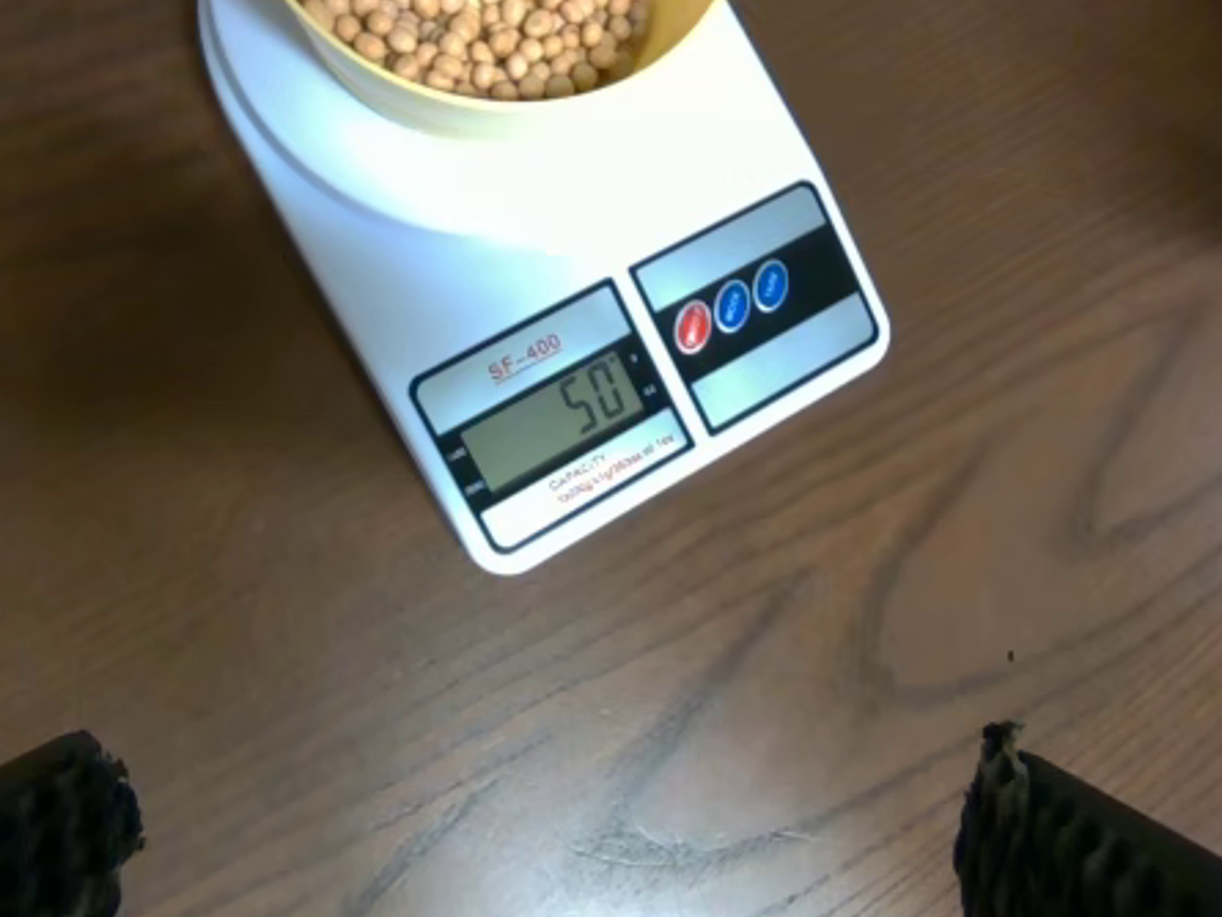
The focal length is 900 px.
(1) What's the depth of the bowl @ (446,113) in this frame?
A) 114 mm B) 201 mm
Solution: B
(2) I'd like to know the width of the display @ (586,399).
Solution: 19 mm
(3) dist the bowl @ (446,113) to the scale @ (597,289)?
A) 41 mm B) 71 mm
Solution: B
(4) What's the span of the display @ (586,399) along its longest direction?
A) 50 mm B) 28 mm
Solution: A
